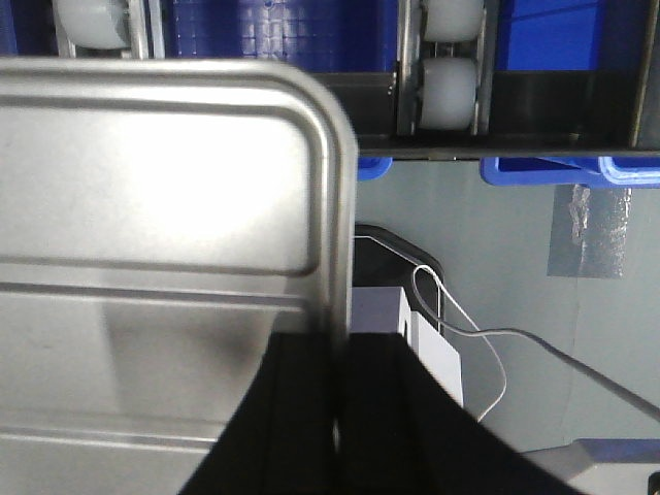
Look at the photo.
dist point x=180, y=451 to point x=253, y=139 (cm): 9.8
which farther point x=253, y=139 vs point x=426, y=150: point x=426, y=150
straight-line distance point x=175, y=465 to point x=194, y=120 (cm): 10.5
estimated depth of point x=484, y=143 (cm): 21.7
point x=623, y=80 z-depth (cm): 22.0
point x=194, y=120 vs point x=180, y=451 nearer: point x=194, y=120
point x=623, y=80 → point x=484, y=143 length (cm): 6.6
